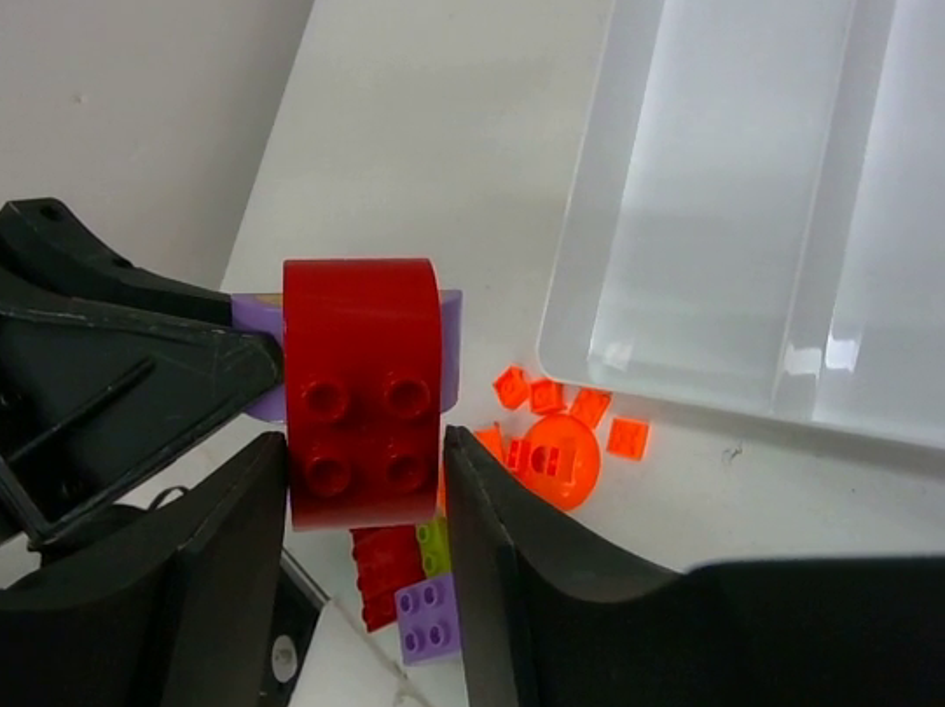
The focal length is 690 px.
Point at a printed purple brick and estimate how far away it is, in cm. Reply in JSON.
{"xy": [427, 603], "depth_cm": 29.3}
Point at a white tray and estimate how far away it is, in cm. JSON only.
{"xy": [753, 252], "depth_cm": 27.4}
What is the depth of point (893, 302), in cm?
23.2
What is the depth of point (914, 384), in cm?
22.3
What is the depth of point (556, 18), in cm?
39.9
